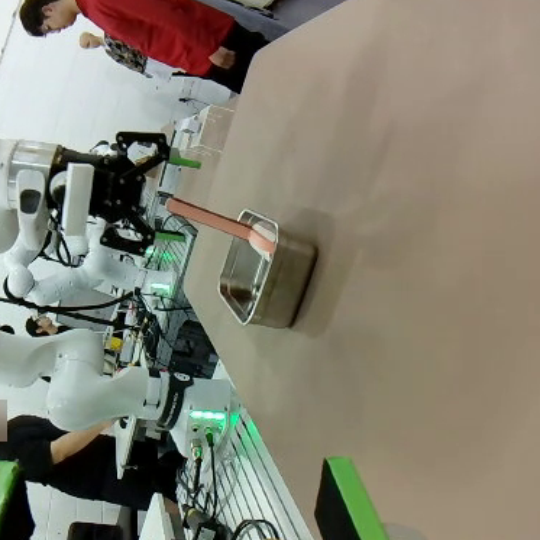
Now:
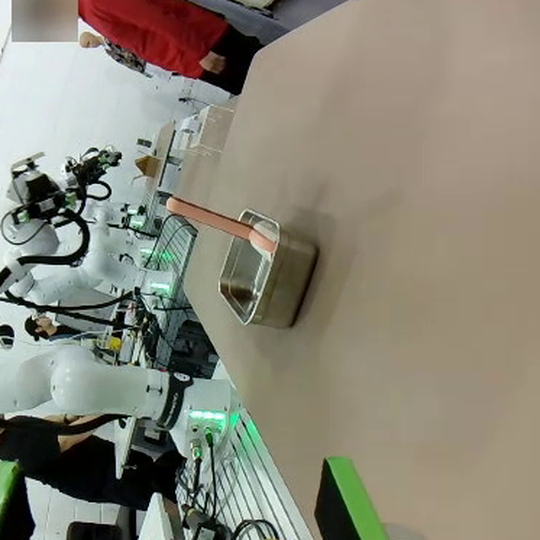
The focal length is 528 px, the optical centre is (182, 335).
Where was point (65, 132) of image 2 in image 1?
[66, 131]
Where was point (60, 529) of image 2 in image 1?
[61, 529]
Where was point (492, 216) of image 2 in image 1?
[492, 215]
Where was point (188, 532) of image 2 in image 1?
[189, 531]
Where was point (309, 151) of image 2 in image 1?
[308, 150]
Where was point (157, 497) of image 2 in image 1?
[157, 497]
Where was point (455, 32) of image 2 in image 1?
[454, 31]
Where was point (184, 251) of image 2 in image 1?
[184, 251]
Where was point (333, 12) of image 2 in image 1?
[333, 11]
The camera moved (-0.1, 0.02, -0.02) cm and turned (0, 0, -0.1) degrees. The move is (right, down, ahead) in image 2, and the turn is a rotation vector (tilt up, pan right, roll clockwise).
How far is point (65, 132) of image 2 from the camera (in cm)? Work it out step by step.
Same point in image 1: (66, 131)
Lens distortion: too large to triangulate
Estimated depth ≈ 414.6 cm
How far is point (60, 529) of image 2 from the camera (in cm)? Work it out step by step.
Same point in image 1: (61, 529)
Lens distortion: too large to triangulate
Estimated depth ≈ 345.0 cm
